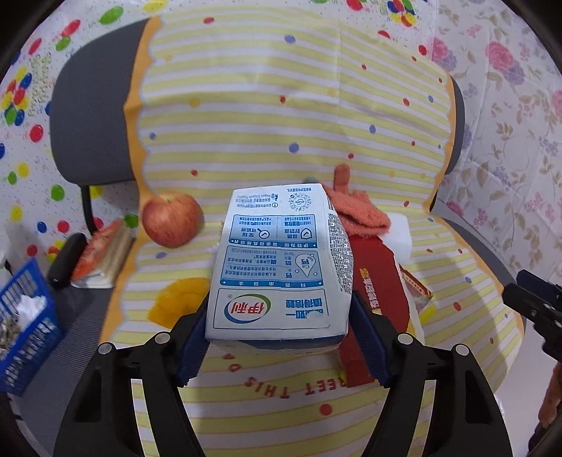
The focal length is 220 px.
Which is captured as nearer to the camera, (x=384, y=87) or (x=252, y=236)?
(x=252, y=236)

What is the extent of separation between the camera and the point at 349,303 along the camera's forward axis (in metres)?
0.094

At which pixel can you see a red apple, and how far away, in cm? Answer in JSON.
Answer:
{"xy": [172, 220], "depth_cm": 23.3}

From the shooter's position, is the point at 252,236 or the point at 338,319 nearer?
the point at 338,319

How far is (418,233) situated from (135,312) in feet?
1.446

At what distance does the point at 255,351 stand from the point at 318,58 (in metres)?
0.330

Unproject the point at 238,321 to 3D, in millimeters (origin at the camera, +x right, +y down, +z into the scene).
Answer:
(-19, 35, 88)

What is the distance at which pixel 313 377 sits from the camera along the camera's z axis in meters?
0.140

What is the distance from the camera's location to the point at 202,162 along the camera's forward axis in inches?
10.36

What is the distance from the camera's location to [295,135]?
0.270 m

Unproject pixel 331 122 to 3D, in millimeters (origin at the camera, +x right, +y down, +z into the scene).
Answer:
(69, -166, 270)

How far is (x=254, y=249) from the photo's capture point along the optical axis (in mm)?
113

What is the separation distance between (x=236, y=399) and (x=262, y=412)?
0.022m

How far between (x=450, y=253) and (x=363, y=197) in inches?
7.46

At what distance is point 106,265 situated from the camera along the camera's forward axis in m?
0.199

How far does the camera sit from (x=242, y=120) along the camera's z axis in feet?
0.783

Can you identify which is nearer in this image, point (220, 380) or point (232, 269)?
point (232, 269)

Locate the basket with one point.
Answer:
[26, 327]

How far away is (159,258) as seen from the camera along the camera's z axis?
0.247 meters

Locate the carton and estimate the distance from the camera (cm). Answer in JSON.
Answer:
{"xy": [278, 267], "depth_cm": 10.5}
